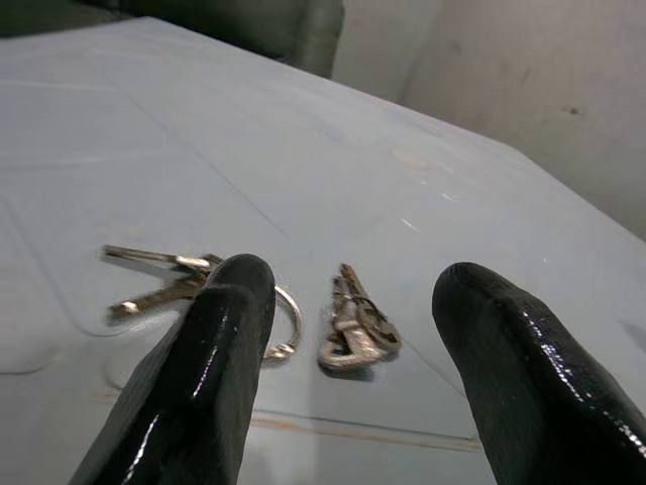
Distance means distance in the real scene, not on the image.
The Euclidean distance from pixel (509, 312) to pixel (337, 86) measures 27.1 in.
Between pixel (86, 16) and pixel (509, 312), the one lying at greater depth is pixel (86, 16).
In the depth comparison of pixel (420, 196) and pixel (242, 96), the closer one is pixel (420, 196).
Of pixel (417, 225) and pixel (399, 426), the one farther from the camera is pixel (417, 225).
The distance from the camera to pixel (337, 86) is 27.7 in.
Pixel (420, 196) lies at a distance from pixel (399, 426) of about 9.7 in.
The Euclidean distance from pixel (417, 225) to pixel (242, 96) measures 9.6 in.
